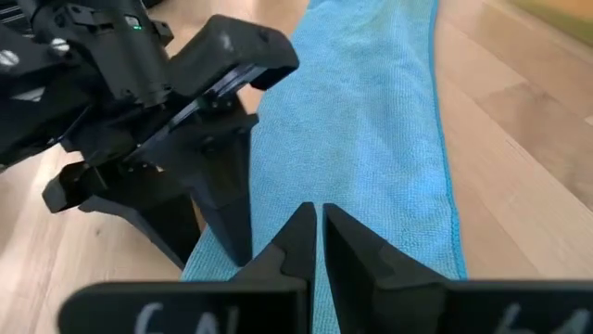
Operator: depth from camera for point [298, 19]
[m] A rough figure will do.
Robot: 0.36 m.
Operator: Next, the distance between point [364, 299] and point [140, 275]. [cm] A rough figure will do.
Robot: 18 cm.
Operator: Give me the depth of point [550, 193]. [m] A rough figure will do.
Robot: 0.17 m.
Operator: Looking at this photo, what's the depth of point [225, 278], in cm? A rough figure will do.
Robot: 17 cm.
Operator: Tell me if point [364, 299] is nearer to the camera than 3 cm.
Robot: No.
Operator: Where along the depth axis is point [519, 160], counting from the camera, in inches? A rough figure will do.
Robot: 8 in.
